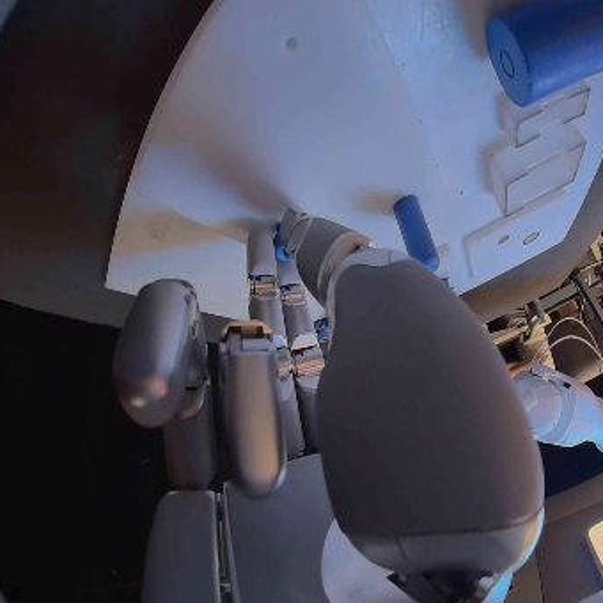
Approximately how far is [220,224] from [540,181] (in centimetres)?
22.1

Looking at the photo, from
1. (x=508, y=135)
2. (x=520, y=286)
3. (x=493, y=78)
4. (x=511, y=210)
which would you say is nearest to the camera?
(x=493, y=78)

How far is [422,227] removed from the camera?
0.119 meters

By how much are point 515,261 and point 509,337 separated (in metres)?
1.388

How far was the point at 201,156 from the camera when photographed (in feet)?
0.325

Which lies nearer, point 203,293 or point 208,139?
point 208,139

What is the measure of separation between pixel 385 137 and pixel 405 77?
0.090 ft

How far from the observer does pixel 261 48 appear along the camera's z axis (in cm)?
6.9

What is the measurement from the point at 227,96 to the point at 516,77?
0.115 metres

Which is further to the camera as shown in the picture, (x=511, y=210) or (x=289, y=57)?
(x=511, y=210)

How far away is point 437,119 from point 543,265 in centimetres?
40.2

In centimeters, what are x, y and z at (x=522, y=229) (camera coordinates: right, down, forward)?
(21.8, -6.1, 16.9)

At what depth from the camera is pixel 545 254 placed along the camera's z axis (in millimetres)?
245

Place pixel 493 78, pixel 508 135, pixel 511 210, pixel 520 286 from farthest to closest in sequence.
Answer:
pixel 520 286 → pixel 511 210 → pixel 508 135 → pixel 493 78

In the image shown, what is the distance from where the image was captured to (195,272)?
0.181m

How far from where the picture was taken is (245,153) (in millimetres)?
103

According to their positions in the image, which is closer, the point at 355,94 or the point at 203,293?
the point at 355,94

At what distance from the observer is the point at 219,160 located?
10.3cm

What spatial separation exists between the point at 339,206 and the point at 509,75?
0.352ft

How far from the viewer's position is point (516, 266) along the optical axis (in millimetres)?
266

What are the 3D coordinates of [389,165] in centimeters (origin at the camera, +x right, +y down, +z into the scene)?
(4.6, -6.1, 11.8)

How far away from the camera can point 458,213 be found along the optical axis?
16.0cm

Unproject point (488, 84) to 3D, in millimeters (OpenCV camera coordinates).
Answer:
(87, -89, 75)
